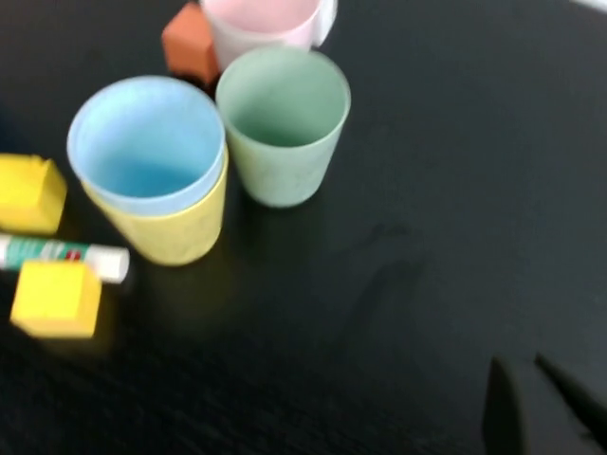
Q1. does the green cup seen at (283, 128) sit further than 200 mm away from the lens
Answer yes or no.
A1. Yes.

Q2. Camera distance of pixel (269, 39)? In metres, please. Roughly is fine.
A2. ~0.37 m.

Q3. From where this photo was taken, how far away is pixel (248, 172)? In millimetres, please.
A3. ~363 mm.

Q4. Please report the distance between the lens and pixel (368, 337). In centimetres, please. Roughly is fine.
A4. ~37 cm.

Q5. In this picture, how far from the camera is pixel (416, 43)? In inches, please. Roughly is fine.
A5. ~19 in.

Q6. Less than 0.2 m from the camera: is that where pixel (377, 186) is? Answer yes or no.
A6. No.

